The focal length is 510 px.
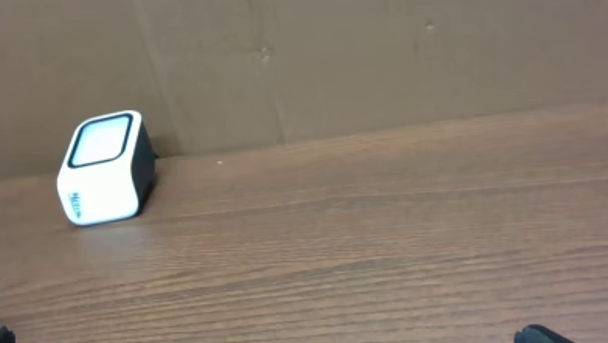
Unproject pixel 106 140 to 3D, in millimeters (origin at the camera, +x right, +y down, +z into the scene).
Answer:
(-233, -37, 577)

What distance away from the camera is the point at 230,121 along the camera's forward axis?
2.182 ft

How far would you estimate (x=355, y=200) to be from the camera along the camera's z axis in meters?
0.50

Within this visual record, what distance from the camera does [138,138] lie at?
580 millimetres

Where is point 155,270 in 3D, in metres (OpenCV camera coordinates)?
(-0.137, 0.091, 0.456)

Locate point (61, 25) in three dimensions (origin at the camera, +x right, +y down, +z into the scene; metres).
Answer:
(-0.319, -0.191, 0.635)

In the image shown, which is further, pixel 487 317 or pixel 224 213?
pixel 224 213

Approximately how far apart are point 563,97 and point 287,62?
1.052ft

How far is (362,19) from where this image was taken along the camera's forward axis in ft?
1.90

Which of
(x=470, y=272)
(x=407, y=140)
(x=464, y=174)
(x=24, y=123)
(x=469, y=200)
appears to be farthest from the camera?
(x=24, y=123)

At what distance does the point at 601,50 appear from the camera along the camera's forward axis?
1.841ft

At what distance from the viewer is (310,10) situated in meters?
0.58

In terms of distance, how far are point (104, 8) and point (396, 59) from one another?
0.37 metres

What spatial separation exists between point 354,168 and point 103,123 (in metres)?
0.31

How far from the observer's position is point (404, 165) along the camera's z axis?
1.778 feet

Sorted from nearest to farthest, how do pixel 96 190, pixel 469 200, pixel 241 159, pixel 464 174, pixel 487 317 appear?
pixel 487 317 → pixel 469 200 → pixel 464 174 → pixel 96 190 → pixel 241 159

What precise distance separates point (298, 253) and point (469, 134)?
10.21 inches

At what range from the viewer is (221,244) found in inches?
18.70

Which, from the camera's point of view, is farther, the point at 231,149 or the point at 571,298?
the point at 231,149

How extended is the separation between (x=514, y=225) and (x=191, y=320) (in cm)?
26.6

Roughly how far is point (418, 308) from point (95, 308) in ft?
0.88

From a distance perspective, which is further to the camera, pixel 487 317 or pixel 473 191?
pixel 473 191

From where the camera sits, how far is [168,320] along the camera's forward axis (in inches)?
15.37
